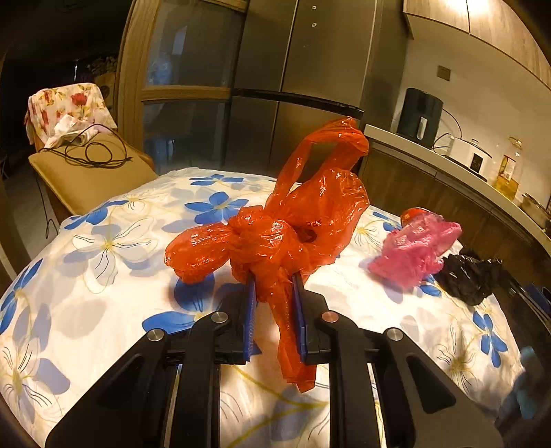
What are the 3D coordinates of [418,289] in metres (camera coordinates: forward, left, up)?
(0.209, -0.178, -0.079)

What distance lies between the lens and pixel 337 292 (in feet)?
0.640

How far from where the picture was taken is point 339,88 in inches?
25.36

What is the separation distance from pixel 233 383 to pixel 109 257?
0.159m

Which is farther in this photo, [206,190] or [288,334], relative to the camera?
[206,190]

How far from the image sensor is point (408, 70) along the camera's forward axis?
2.834 feet

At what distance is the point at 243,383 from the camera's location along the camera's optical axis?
108 millimetres

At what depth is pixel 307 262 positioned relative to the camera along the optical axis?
113mm

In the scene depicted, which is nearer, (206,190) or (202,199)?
(202,199)

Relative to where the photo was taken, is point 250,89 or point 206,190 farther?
point 250,89

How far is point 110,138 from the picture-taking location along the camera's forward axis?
539mm

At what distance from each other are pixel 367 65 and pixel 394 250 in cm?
71.2

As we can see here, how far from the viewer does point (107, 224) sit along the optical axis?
0.198 metres

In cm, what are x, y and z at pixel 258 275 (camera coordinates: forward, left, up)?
(11.0, 0.8, -2.6)

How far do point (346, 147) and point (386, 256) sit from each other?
0.140 meters

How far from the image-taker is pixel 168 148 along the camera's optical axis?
0.974m

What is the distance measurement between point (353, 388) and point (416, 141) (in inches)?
45.22

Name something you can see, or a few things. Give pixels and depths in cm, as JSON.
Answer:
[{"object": "knotted orange-red plastic bag", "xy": [275, 234], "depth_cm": 11.5}, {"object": "blue-flowered white tablecloth", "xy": [103, 275], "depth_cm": 13.9}]
